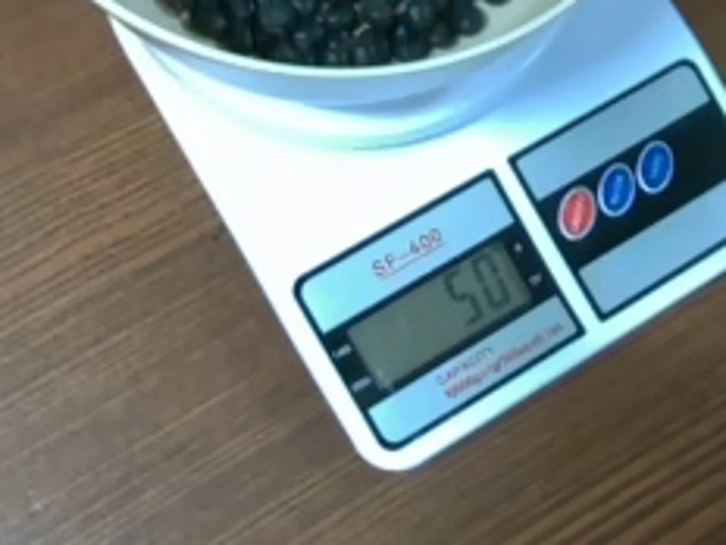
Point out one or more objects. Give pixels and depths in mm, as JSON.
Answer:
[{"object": "scale", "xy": [455, 311], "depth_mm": 291}]

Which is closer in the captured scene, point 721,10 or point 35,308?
point 35,308

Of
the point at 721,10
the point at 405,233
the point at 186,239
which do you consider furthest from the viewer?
the point at 721,10

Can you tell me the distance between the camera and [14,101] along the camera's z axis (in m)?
0.317

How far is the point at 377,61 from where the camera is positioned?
27.1 cm

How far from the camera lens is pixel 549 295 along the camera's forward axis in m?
0.294

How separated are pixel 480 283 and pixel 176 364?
9.2 cm

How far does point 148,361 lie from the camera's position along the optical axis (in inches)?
12.00

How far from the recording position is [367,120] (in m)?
0.278

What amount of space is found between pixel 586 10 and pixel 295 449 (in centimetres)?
15.8

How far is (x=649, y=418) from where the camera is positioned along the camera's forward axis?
1.007ft

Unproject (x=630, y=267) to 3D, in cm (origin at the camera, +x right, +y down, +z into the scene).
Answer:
(8.0, -0.1, 29.7)

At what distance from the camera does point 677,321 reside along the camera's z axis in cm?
31.2

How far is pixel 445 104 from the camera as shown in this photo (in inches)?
11.04

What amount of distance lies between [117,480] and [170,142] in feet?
0.332

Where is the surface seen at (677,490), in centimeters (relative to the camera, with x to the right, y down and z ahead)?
(9.6, 6.6, 30.4)

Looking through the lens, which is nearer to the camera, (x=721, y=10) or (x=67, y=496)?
(x=67, y=496)

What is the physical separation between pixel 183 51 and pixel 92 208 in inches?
4.29
